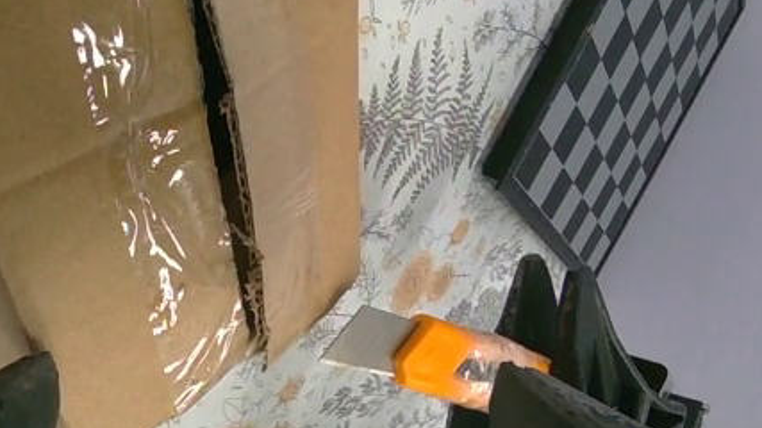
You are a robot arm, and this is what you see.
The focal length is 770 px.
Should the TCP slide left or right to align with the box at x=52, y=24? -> left
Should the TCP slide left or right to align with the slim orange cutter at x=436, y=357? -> right
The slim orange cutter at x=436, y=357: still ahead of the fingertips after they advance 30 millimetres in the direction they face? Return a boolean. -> true
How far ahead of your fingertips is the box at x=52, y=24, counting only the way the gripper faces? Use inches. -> about 1.0 inches
